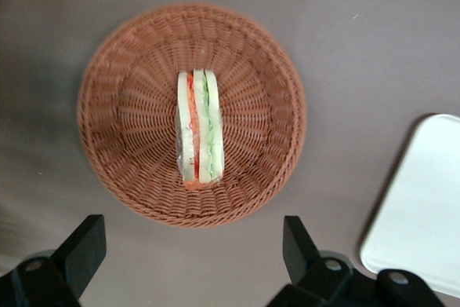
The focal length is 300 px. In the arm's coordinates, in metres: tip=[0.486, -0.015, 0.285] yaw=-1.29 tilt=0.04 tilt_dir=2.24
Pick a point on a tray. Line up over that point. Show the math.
Tray: pixel (429, 213)
Where the gripper would land: (214, 138)
Offset right in the picture: about 0.319 m
Offset up in the picture: about -0.139 m
Picture right, in the arm's axes = (cos(yaw), sin(yaw)) = (cos(-1.29), sin(-1.29)) = (0.277, -0.961)
Picture up, in the arm's axes = (-sin(yaw), cos(yaw)) = (0.961, 0.277)
Move = offset right * picture right + offset up * picture up = 0.319 * (0.277, -0.961) + (-0.139) * (0.961, 0.277) = (-0.045, -0.345) m
Goal = tip + move = (0.486, -0.015) + (-0.045, -0.345) = (0.441, -0.360) m
Length of the move = sqrt((-0.045)^2 + (-0.345)^2) = 0.348 m
Lined up before moving (within 0.02 m)? 0.348 >= 0.02, so no
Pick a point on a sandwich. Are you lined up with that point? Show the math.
Sandwich: pixel (198, 130)
Where the gripper would land: (214, 138)
Offset right in the picture: about -0.018 m
Offset up in the picture: about 0.007 m
Picture right, in the arm's axes = (cos(yaw), sin(yaw)) = (cos(-1.29), sin(-1.29)) = (0.277, -0.961)
Picture up, in the arm's axes = (-sin(yaw), cos(yaw)) = (0.961, 0.277)
Move = offset right * picture right + offset up * picture up = -0.018 * (0.277, -0.961) + 0.007 * (0.961, 0.277) = (0.002, 0.019) m
Goal = tip + move = (0.486, -0.015) + (0.002, 0.019) = (0.488, 0.004) m
Length of the move = sqrt(0.002^2 + 0.019^2) = 0.019 m
Lined up (within 0.02 m)? 0.019 < 0.02, so yes
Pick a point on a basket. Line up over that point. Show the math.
Basket: pixel (123, 87)
Where the gripper would land: (214, 138)
Offset right in the picture: about -0.132 m
Offset up in the picture: about 0.053 m
Picture right, in the arm's axes = (cos(yaw), sin(yaw)) = (cos(-1.29), sin(-1.29)) = (0.277, -0.961)
Picture up, in the arm's axes = (-sin(yaw), cos(yaw)) = (0.961, 0.277)
Move = offset right * picture right + offset up * picture up = -0.132 * (0.277, -0.961) + 0.053 * (0.961, 0.277) = (0.014, 0.142) m
Goal = tip + move = (0.486, -0.015) + (0.014, 0.142) = (0.500, 0.127) m
Length of the move = sqrt(0.014^2 + 0.142^2) = 0.143 m
Lined up before moving (within 0.02 m)? 0.143 >= 0.02, so no
